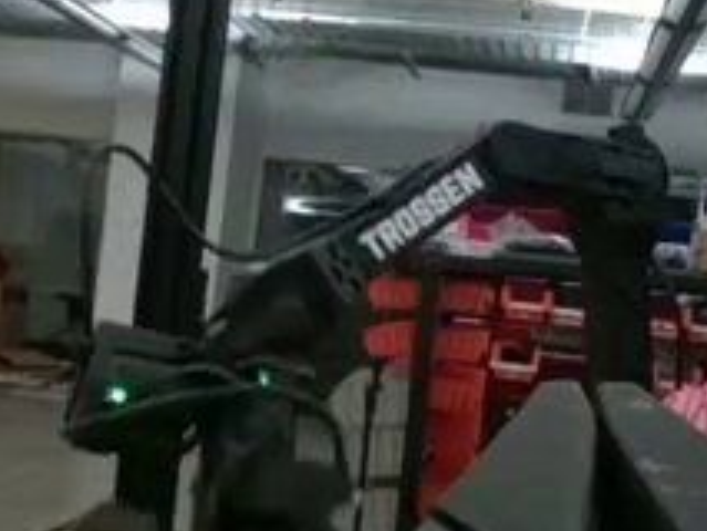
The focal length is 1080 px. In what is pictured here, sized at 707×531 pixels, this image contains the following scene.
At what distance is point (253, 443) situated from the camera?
2.104ft

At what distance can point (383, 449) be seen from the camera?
2.649 meters

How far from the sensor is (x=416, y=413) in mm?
2599

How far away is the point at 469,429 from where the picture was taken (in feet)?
8.268

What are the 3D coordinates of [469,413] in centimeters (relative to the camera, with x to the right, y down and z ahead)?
(27.8, 34.5, 252.4)

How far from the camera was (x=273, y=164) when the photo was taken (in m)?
5.335

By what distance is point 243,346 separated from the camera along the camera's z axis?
67.2 cm

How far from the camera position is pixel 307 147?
533.4 centimetres

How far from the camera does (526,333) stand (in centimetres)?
243.6

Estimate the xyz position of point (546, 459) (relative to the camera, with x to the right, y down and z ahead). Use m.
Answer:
(0.015, 0.015, 0.085)

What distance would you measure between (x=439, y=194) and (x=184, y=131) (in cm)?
19.2

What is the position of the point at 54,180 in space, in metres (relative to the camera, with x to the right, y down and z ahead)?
(-1.434, -0.415, 5.455)

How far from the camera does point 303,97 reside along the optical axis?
5371 millimetres
